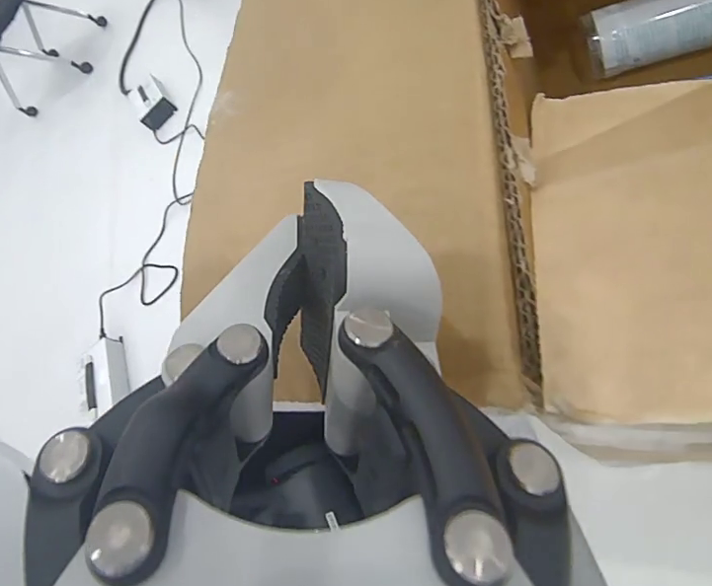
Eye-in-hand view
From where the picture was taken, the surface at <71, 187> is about 68.9 inches away.
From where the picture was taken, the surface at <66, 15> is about 92.0 inches away.
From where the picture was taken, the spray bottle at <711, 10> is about 8.9 inches away.
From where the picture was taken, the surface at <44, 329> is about 59.5 inches away.
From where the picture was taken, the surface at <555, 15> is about 10.8 inches away.
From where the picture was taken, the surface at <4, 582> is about 11.3 inches away.
